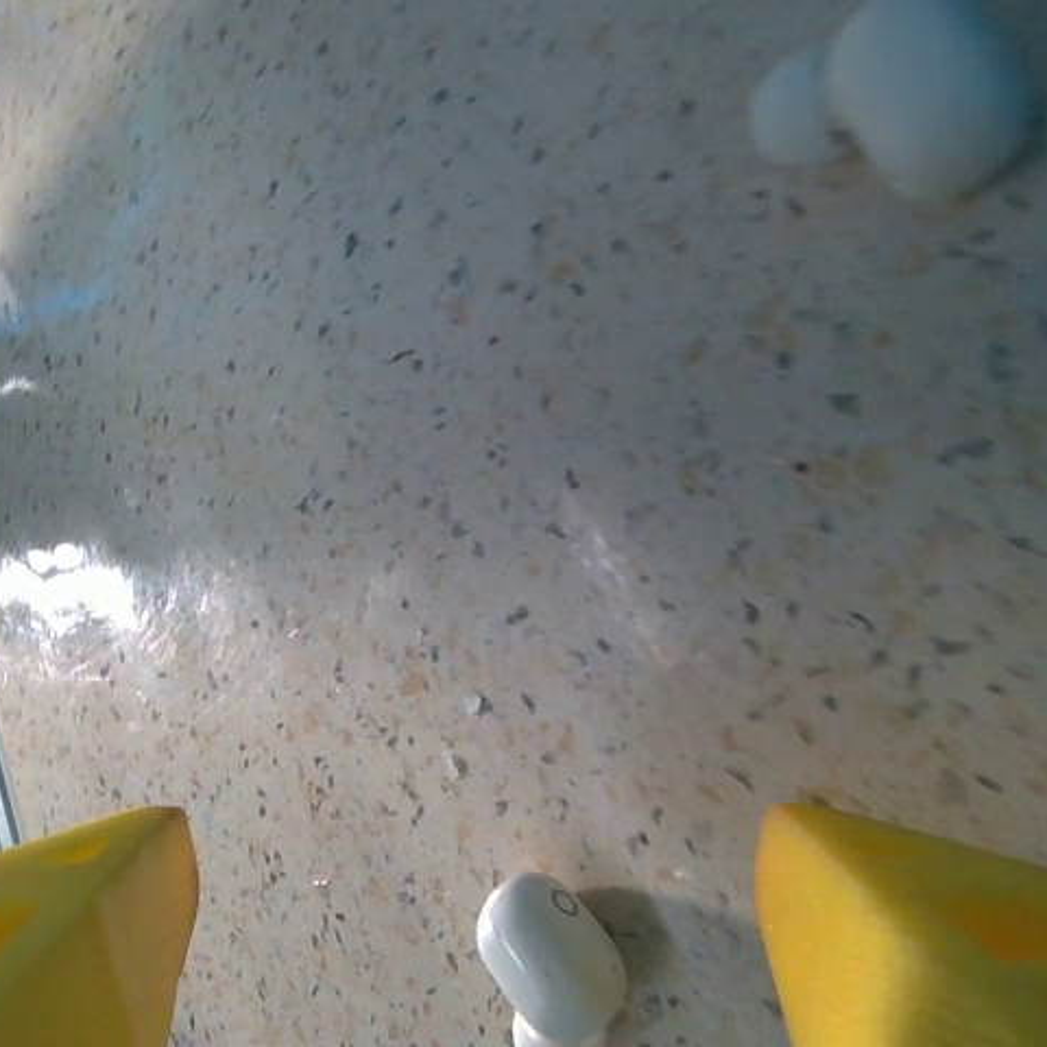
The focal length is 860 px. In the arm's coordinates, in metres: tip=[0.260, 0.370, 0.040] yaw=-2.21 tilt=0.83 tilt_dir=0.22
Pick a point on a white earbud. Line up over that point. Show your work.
White earbud: at (552, 958)
Where the gripper would land: (613, 793)
Error right in the picture ≈ -0.006 m
Error up in the picture ≈ -0.022 m
Picture right, in the arm's axes = (cos(yaw), sin(yaw)) = (cos(-2.21), sin(-2.21)) = (-0.597, -0.803)
Picture up, in the arm's axes = (-sin(yaw), cos(yaw)) = (0.803, -0.597)
Move = error right × picture right + error up × picture up = -0.006 × (-0.597, -0.803) + (-0.022) × (0.803, -0.597) = (-0.014, 0.018) m
Target = tip + move = (0.260, 0.370) + (-0.014, 0.018) = (0.246, 0.388) m
Length of the move = √((-0.014)² + 0.018²) = 0.023 m
Lined up already (within 0.02 m)? 0.023 ≥ 0.02, so no
